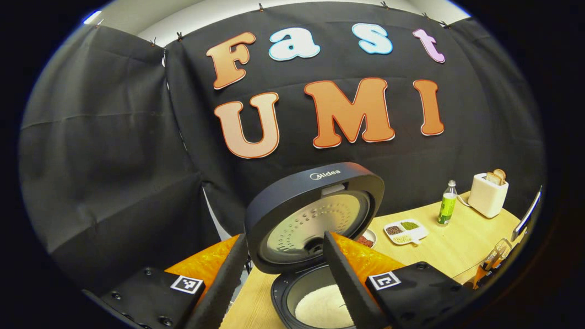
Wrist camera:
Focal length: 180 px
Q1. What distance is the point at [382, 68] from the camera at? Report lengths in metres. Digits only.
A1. 0.563

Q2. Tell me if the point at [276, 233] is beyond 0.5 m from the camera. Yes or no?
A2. no

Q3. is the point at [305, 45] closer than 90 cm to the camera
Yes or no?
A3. yes

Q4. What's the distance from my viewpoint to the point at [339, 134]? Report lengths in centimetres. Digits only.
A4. 67.0

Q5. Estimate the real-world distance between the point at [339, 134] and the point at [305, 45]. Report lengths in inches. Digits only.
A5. 18.2

